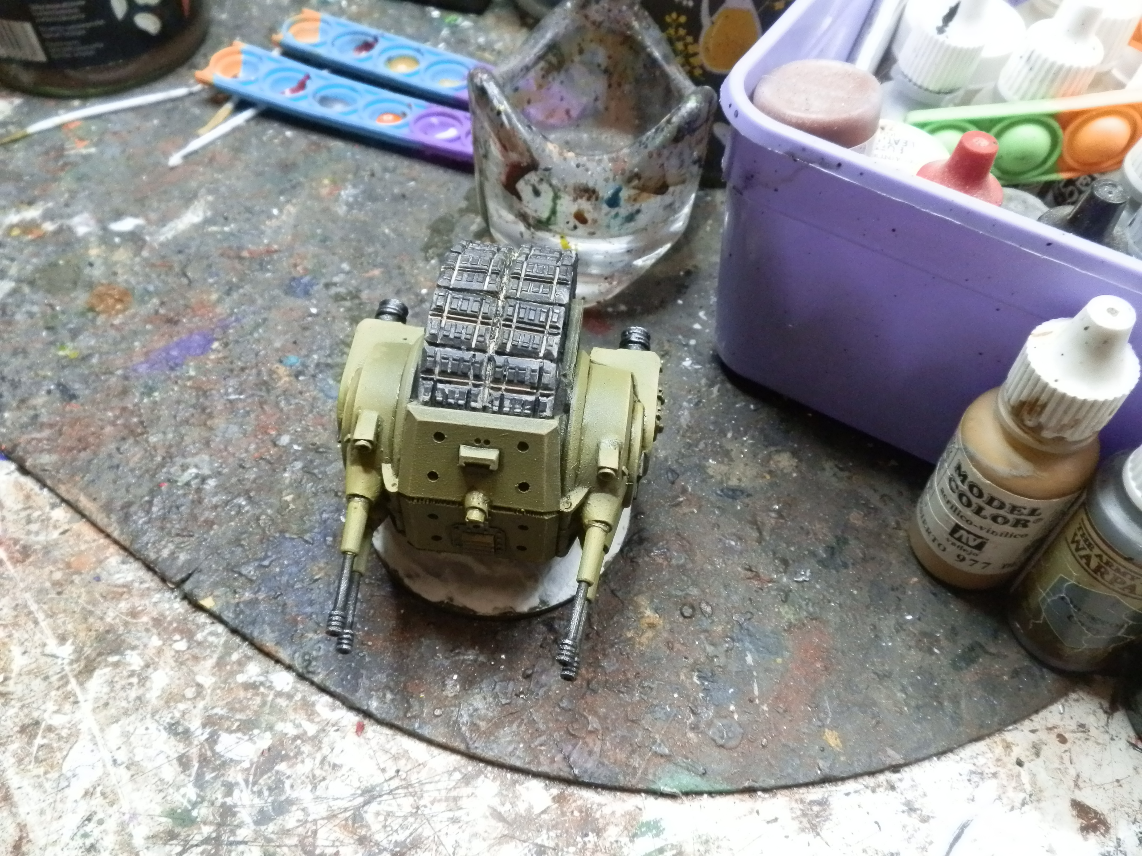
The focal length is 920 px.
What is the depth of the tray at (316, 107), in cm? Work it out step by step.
Endpoints: (209, 61), (471, 143)
Real size ~ 9.4 cm
Size in pixels = sqrt((471 - 209)**2 + (143 - 61)**2) = 275 px
Depth = focal length * real size / size in pixels = 920 * 9.4 / 275 = 31.4 cm
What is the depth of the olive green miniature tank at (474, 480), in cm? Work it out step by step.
Endpoints: (562, 250), (562, 679)
Real size ~ 9.2 cm
Size in pixels = 679 - 250 = 429 px
Depth = focal length * real size / size in pixels = 920 * 9.2 / 429 = 19.7 cm
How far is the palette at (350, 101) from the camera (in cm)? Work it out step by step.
Endpoints: (210, 61), (472, 144)
Real size ~ 9.4 cm
Size in pixels = sqrt((472 - 210)**2 + (144 - 61)**2) = 275 px
Depth = focal length * real size / size in pixels = 920 * 9.4 / 275 = 31.4 cm
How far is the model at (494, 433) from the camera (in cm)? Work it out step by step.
Endpoints: (563, 250), (563, 679)
Real size ~ 9.3 cm
Size in pixels = 679 - 250 = 429 px
Depth = focal length * real size / size in pixels = 920 * 9.3 / 429 = 19.9 cm
